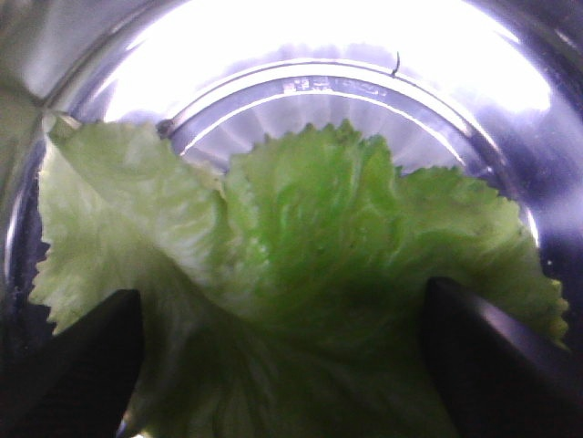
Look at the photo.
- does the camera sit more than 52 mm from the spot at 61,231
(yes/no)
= yes
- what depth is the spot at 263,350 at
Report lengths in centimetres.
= 10.6
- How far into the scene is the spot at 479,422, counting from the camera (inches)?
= 3.7
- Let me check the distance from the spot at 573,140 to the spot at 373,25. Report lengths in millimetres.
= 70
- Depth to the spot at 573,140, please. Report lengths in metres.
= 0.136
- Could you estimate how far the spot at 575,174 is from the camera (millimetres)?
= 135
